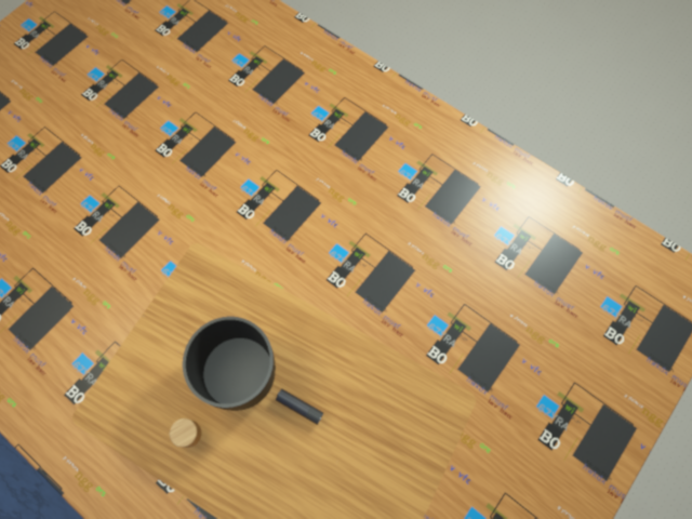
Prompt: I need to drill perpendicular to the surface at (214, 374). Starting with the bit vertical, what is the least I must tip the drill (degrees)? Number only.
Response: 0

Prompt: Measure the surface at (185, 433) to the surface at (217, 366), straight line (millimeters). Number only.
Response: 100

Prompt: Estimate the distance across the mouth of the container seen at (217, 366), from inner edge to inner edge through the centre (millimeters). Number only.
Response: 104

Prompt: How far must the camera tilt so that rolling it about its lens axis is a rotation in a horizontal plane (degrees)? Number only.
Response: 21

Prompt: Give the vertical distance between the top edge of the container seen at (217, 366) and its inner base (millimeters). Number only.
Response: 90

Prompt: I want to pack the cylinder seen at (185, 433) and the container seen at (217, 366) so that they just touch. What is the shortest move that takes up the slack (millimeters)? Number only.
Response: 31

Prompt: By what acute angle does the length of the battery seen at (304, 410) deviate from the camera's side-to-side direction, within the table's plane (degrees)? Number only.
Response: 28

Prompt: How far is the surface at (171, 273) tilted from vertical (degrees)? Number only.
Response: 89

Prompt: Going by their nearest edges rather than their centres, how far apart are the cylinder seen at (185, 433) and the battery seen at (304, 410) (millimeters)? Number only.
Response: 105

